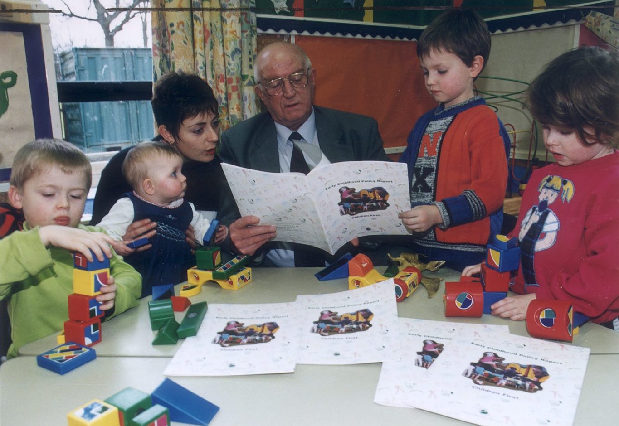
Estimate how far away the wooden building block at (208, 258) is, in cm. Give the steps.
Opposite edges: (195, 258), (221, 258)
Actual span ≈ 6.3 cm
Span in pixels = 221 - 195 = 26 px
Focal length ≈ 460 px
Depth = focal length × actual span / span in pixels = 460 × 6.3 / 26 = 111.5 cm
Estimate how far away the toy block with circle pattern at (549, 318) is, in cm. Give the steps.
Opposite edges: (525, 320), (573, 320)
Actual span ≈ 8.5 cm
Span in pixels = 573 - 525 = 48 px
Depth = focal length × actual span / span in pixels = 460 × 8.5 / 48 = 81.5 cm
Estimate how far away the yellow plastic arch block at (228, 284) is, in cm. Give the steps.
Opposite edges: (186, 281), (251, 281)
Actual span ≈ 15.6 cm
Span in pixels = 251 - 186 = 65 px
Depth = focal length × actual span / span in pixels = 460 × 15.6 / 65 = 110.4 cm
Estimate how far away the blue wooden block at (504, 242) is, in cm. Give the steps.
Opposite edges: (492, 240), (518, 246)
Actual span ≈ 5.5 cm
Span in pixels = √((518 - 492)² + (246 - 240)²) = 27 px
Depth = focal length × actual span / span in pixels = 460 × 5.5 / 27 = 93.7 cm
